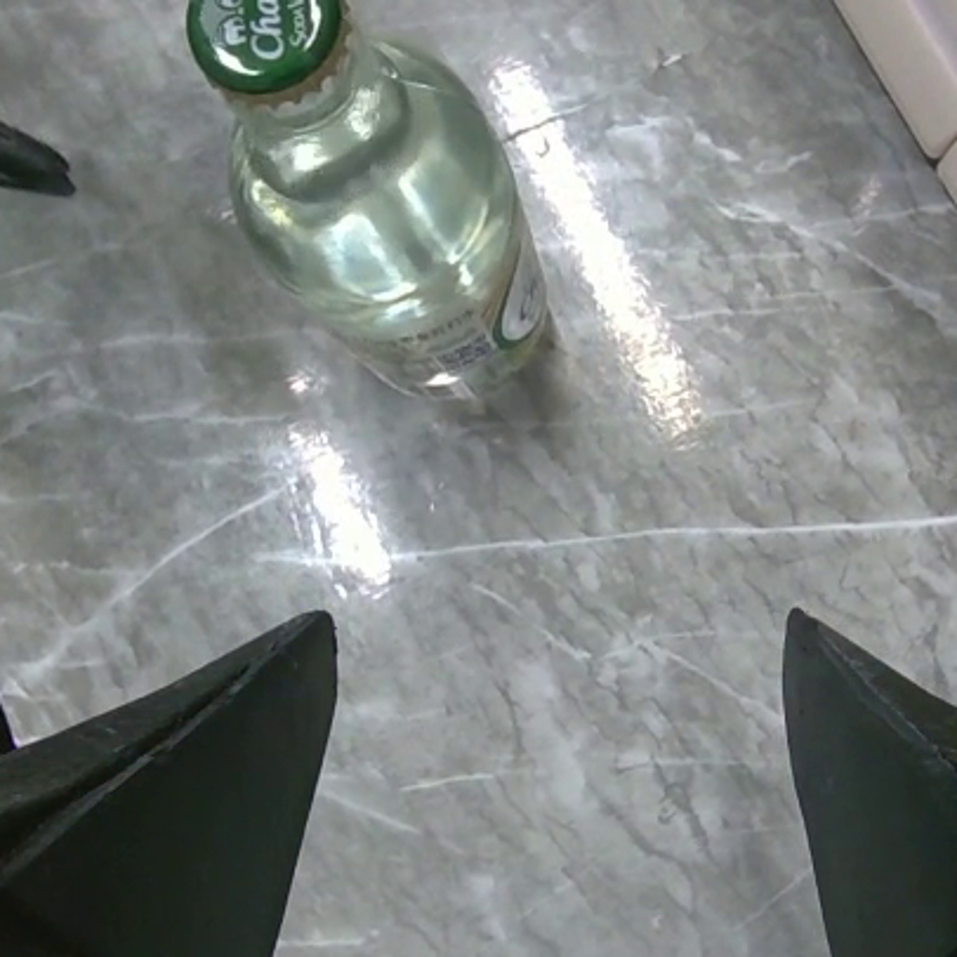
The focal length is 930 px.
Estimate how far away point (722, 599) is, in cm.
30.5
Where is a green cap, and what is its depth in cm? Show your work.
Position in the image: (262, 20)
Opposite edges: (187, 28), (340, 28)
Size in pixels = 340 - 187 = 153 px
Real size: about 2.6 cm
Depth = focal length * real size / size in pixels = 930 * 2.6 / 153 = 15.8 cm
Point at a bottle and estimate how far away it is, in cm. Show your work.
Position in the image: (375, 199)
Opposite edges: (250, 238), (477, 102)
Size in pixels = sqrt((477 - 250)^2 + (238 - 102)^2) = 265 px
Real size: about 5.9 cm
Depth = focal length * real size / size in pixels = 930 * 5.9 / 265 = 20.7 cm
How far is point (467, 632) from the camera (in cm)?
31.1
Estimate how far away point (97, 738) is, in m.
0.093
